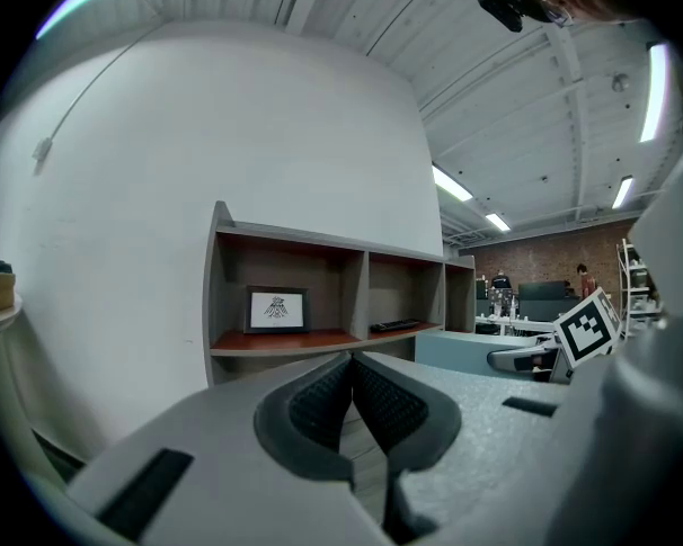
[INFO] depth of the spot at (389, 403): 73 mm
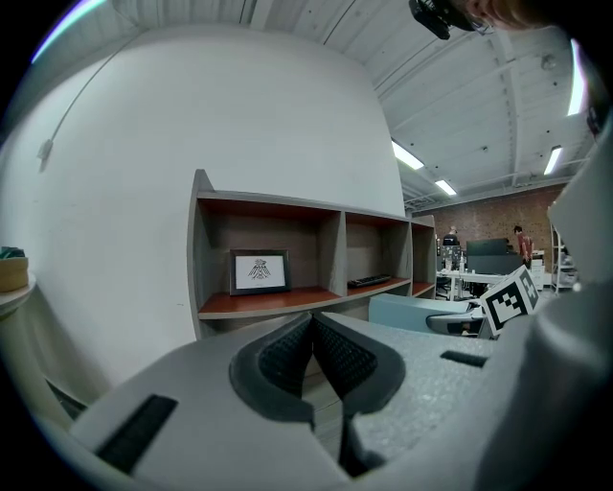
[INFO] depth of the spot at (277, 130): 414 mm
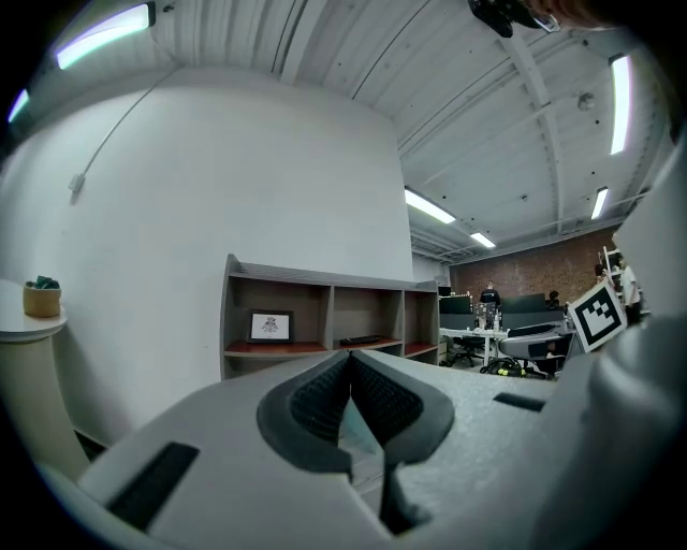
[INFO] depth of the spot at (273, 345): 464 mm
